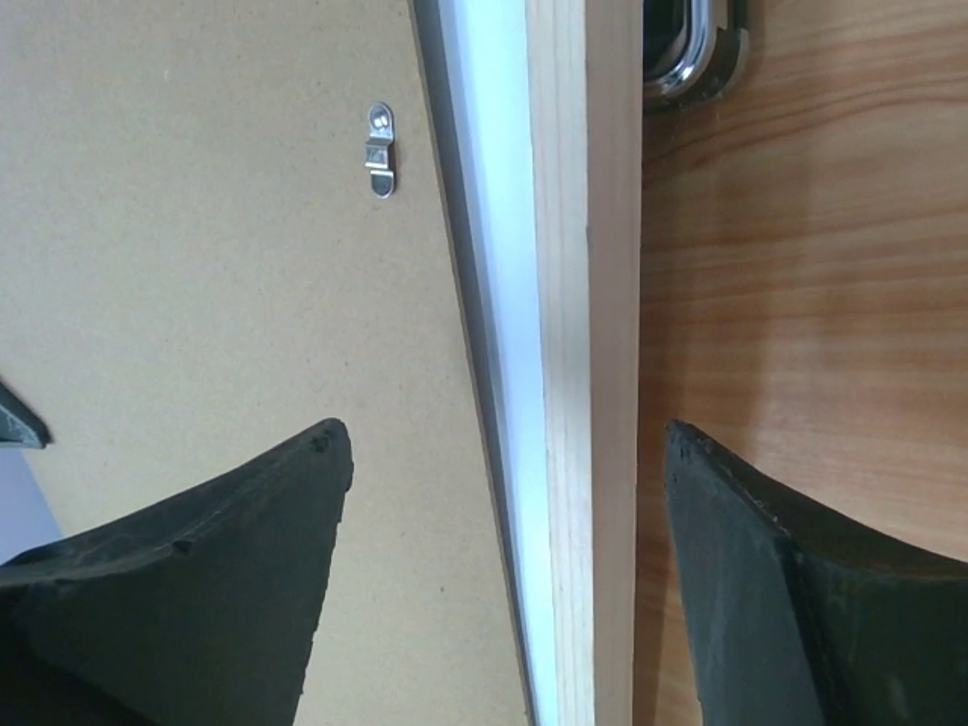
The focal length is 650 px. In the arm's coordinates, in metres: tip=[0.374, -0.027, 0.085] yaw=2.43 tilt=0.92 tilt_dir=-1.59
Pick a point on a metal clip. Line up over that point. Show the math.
Metal clip: at (381, 162)
Spot straight below the gripper: (655, 377)
Gap right in the image: about -0.047 m
Gap up in the image: about 0.064 m
Image right, in the arm's axes = (cos(yaw), sin(yaw)) = (cos(2.43), sin(2.43)) = (-0.757, 0.653)
Image up, in the arm's axes = (-sin(yaw), cos(yaw)) = (-0.653, -0.757)
Move = gap right * image right + gap up * image up = -0.047 * (-0.757, 0.653) + 0.064 * (-0.653, -0.757) = (-0.006, -0.079) m
Goal = tip + move = (0.374, -0.027) + (-0.006, -0.079) = (0.368, -0.106) m
Distance to move = sqrt((-0.006)^2 + (-0.079)^2) = 0.079 m
Lined up before moving (within 0.02 m)? 0.079 >= 0.02, so no
